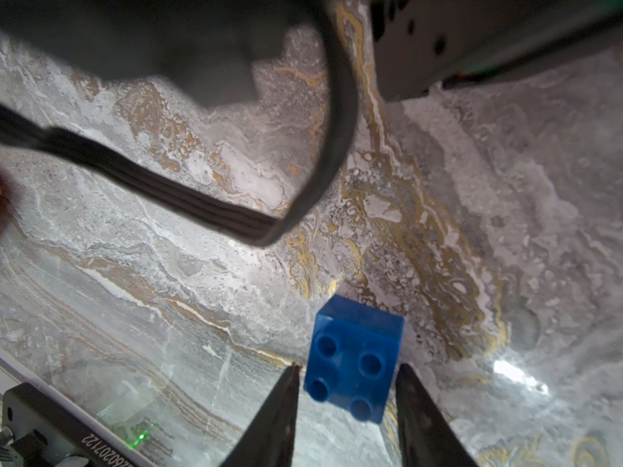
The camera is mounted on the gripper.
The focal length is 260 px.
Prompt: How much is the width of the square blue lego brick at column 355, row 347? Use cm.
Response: 3.0

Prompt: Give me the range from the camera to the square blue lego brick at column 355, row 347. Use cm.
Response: 9.2

